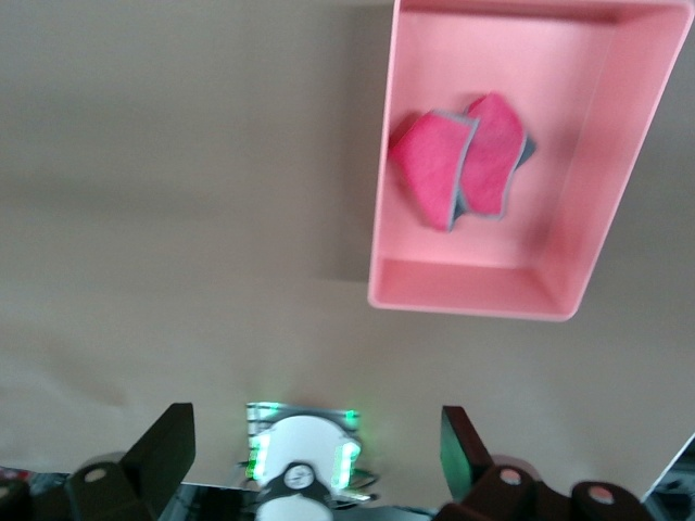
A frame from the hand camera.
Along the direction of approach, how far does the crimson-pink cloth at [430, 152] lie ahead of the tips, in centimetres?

About 31.9 centimetres.

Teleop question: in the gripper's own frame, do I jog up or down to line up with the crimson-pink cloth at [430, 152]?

Up.

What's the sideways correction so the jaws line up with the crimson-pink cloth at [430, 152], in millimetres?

Right 103 millimetres.

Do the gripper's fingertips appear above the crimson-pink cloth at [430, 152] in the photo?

No.

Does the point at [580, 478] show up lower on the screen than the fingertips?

Yes.

